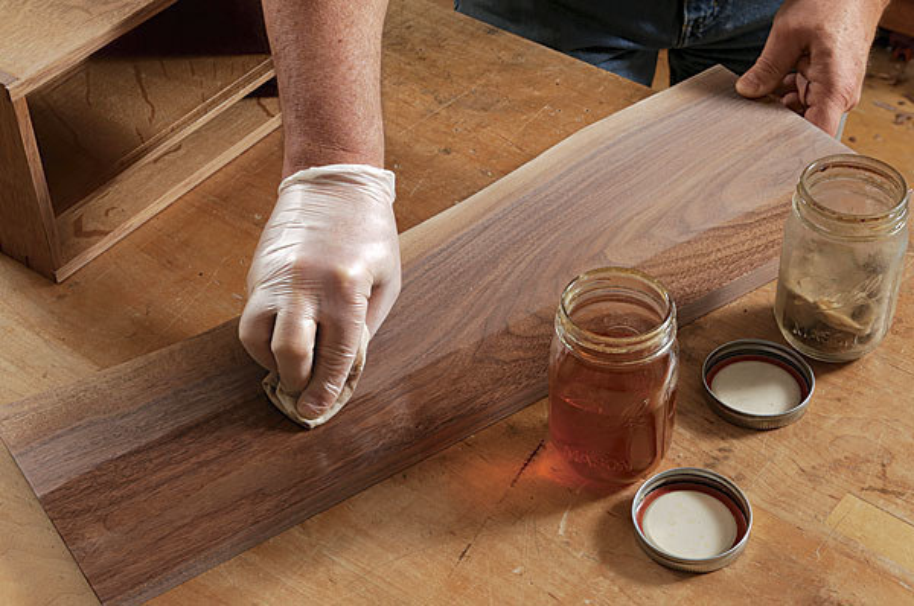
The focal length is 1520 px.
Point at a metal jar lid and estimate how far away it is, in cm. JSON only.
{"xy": [692, 486], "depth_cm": 91.6}
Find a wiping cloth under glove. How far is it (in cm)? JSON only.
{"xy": [293, 398], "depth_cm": 96.2}
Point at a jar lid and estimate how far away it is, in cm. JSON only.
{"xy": [692, 519], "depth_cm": 90.3}
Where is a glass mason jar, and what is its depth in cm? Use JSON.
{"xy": [613, 375], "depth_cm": 88.7}
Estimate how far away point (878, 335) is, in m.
0.995
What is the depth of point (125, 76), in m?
1.304
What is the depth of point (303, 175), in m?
1.001
